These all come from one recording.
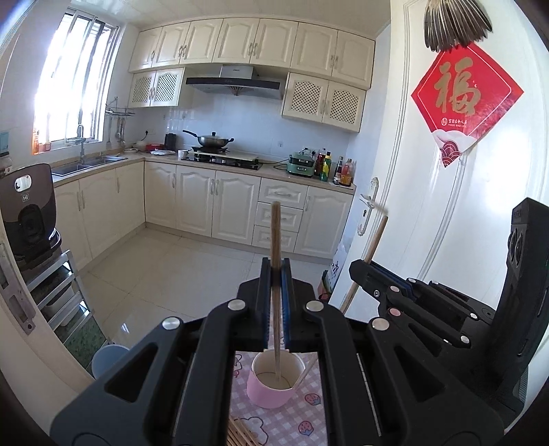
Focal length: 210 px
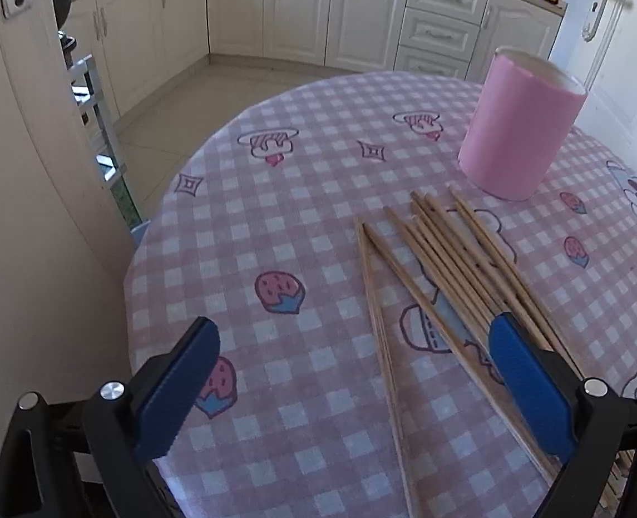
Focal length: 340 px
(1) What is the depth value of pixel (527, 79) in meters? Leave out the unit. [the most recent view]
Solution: 0.17
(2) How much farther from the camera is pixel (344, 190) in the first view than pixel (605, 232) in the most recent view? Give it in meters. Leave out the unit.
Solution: 1.51
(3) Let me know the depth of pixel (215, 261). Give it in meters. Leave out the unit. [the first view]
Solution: 1.76
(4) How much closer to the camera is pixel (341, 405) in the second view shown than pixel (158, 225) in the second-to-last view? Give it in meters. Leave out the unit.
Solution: 1.85
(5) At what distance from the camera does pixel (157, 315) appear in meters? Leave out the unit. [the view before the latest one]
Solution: 1.07
